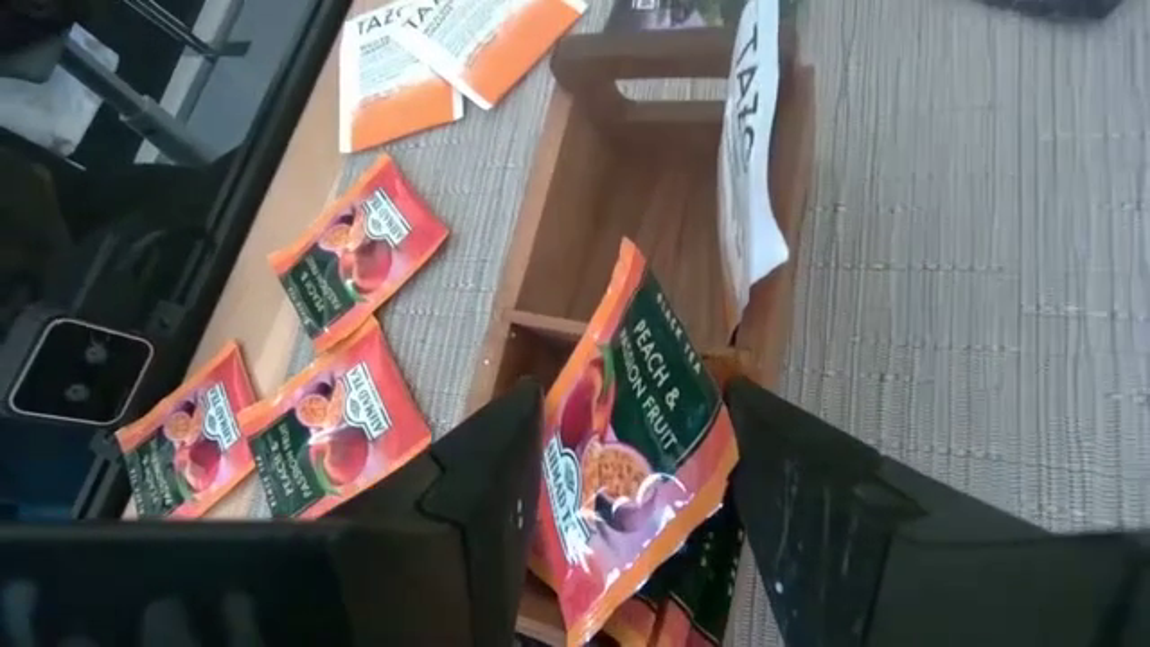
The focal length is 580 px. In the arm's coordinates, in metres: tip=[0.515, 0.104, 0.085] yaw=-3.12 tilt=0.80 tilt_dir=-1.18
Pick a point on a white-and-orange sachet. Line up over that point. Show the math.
White-and-orange sachet: at (751, 144)
Where the gripper would land: (704, 473)
Offset right in the image ≈ 0.027 m
Offset up in the image ≈ 0.052 m
Image right, in the arm's axes = (cos(yaw), sin(yaw)) = (cos(-3.12), sin(-3.12)) = (-1.000, -0.022)
Image up, in the arm's axes = (-sin(yaw), cos(yaw)) = (0.022, -1.000)
Move = offset right × image right + offset up × image up = 0.027 × (-1.000, -0.022) + 0.052 × (0.022, -1.000) = (-0.026, -0.053) m
New position = tip + move = (0.515, 0.104) + (-0.026, -0.053) = (0.489, 0.051) m
Distance to move = √((-0.026)² + (-0.053)²) = 0.059 m
Lined up already (within 0.02 m)? 0.059 ≥ 0.02, so no
